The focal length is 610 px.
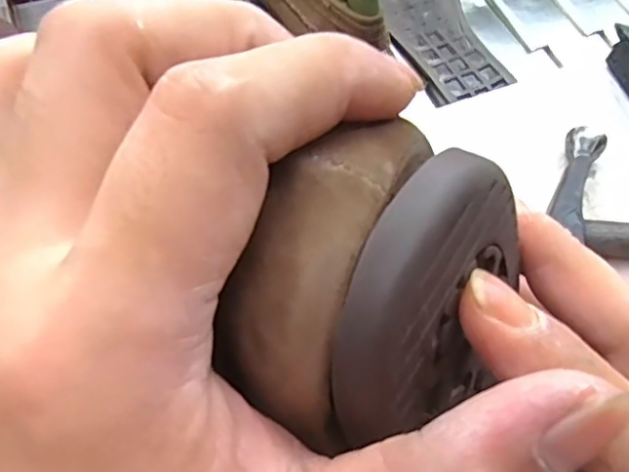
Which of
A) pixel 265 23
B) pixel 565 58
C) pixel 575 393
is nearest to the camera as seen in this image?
pixel 575 393

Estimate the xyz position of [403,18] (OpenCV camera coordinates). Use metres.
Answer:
(0.085, -0.207, 0.577)

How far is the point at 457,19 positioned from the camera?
567mm

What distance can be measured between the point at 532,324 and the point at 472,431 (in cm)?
3.1

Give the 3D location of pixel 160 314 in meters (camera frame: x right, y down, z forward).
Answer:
(-0.022, 0.011, 0.088)

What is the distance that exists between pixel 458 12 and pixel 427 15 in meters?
0.030

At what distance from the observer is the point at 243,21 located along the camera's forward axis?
121 mm

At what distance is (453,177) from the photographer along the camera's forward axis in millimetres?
109

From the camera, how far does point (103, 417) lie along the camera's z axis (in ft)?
0.287

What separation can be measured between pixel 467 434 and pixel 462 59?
50.2cm

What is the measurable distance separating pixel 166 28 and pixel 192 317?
0.053m

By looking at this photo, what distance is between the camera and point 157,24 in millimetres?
111

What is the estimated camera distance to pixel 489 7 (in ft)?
1.945

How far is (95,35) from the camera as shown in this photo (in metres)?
0.106

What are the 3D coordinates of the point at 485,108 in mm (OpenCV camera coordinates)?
(144, -107, 503)

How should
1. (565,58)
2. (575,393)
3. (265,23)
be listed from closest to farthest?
1. (575,393)
2. (265,23)
3. (565,58)

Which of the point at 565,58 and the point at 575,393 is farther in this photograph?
the point at 565,58

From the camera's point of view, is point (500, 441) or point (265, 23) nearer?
point (500, 441)

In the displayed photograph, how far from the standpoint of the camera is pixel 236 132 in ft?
0.296

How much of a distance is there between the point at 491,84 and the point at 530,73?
0.039m

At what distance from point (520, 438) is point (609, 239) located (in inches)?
12.69

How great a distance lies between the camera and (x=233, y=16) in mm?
120
